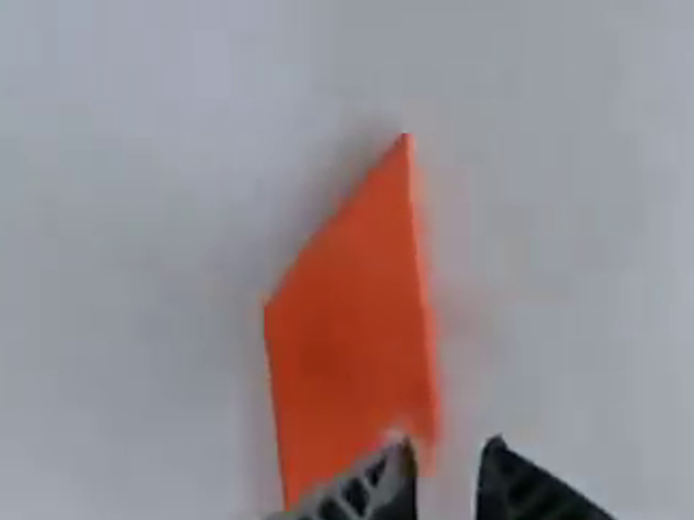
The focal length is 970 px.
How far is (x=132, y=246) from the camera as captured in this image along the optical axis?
164 millimetres

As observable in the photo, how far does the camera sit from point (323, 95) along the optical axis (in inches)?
6.34

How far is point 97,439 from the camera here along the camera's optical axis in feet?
0.543

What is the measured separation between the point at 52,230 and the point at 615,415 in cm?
9.7

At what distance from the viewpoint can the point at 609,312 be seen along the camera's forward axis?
0.156 m

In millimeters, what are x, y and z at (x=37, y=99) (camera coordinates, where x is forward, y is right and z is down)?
(165, -49, -25)

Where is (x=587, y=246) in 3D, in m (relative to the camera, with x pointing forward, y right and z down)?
(0.157, 0.040, -0.002)

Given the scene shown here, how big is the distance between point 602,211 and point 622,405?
0.032 meters

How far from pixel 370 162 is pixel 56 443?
6.9 centimetres

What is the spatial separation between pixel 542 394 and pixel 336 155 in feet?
0.170

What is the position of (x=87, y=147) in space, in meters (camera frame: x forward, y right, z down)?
(0.164, -0.041, -0.018)

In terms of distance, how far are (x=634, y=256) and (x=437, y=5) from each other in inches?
2.06

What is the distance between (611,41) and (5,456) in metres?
0.120

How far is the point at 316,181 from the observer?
161 mm

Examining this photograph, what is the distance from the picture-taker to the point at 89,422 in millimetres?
166

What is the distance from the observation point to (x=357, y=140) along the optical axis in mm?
161

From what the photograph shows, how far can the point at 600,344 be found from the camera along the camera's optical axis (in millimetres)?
156

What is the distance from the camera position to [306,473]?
16.2cm
